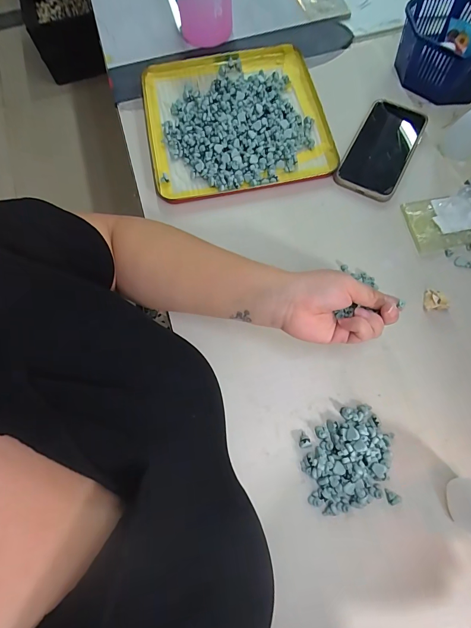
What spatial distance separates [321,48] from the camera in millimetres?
597

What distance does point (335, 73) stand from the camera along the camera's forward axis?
1.842 feet

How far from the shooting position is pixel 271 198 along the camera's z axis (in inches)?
17.49

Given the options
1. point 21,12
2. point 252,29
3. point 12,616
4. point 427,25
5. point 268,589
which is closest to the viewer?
point 12,616

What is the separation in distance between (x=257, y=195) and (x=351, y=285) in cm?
20.0

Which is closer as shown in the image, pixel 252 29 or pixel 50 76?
pixel 252 29

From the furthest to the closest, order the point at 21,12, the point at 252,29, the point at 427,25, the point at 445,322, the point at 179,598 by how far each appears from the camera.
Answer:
the point at 21,12, the point at 252,29, the point at 427,25, the point at 445,322, the point at 179,598

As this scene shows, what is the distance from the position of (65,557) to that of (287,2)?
0.766 metres

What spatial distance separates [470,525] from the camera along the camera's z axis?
296 millimetres

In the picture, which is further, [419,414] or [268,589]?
[419,414]

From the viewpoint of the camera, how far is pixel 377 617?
1.008 ft

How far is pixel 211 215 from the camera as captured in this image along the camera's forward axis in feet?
1.459

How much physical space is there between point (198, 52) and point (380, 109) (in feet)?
0.982

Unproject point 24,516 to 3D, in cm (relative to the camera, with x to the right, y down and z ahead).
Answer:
(-9.1, 8.8, 15.2)

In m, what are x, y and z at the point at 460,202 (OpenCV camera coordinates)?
(0.260, -0.130, 0.394)

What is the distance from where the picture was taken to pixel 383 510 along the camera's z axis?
0.331 metres

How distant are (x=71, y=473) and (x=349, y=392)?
11.03 inches

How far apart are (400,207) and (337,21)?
15.19 inches

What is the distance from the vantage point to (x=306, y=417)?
359 mm

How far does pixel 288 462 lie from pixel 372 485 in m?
0.083

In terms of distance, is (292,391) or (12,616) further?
(292,391)

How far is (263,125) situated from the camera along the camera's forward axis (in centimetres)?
46.8

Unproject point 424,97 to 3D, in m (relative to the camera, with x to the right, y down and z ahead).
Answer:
(0.281, -0.322, 0.503)
